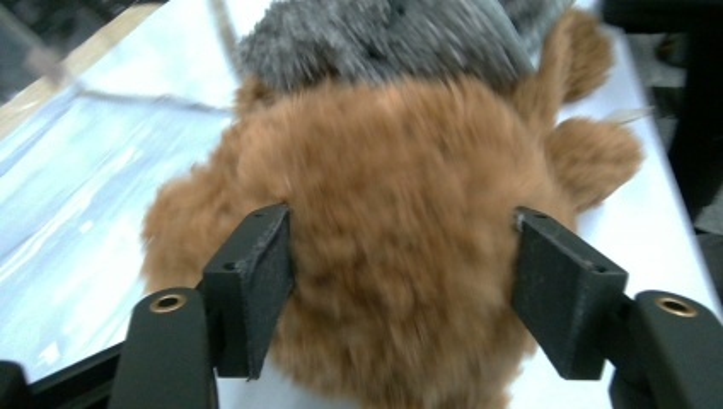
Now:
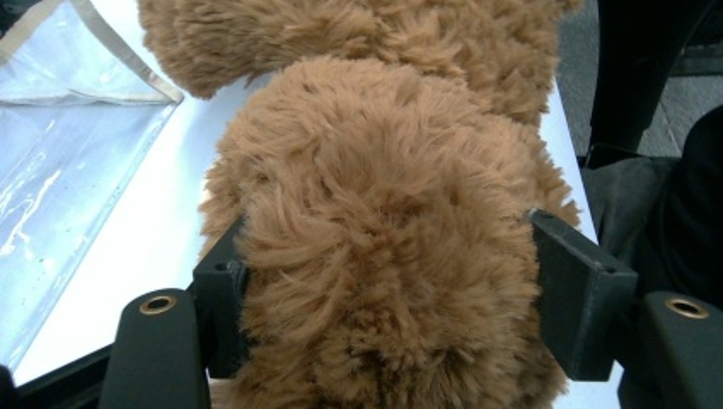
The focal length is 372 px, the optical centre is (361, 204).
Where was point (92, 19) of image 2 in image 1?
[225, 32]
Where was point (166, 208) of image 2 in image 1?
hidden
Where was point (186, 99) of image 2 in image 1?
hidden
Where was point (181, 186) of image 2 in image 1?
hidden
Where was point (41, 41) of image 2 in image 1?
[138, 45]
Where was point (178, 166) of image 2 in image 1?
hidden
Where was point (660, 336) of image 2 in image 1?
on the gripper
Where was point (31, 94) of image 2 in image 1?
[126, 92]
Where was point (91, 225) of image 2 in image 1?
hidden
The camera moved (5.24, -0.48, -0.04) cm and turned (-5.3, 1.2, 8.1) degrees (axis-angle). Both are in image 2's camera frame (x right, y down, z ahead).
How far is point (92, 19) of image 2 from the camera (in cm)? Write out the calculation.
Match in image 1: (225, 32)
Lens distortion: small
Corrected for the turn = (225, 32) rotated by (5.3, -1.2, -8.1) degrees = (183, 10)
Disparity in x = 183 - 92 = 91 px
Pixels from centre = 183 - 361 = -178 px
Depth = (focal length * move right - pixels from centre * move ahead) / disparity = (372 * 5.24 - (-178) * (-0.04)) / 91 = (1949.28 - 7.12) / 91 = 1942.16 / 91 = 21.3 cm
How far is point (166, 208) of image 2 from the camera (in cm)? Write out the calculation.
Match in image 1: hidden, so can't triangulate
Depth ≈ 23.8 cm
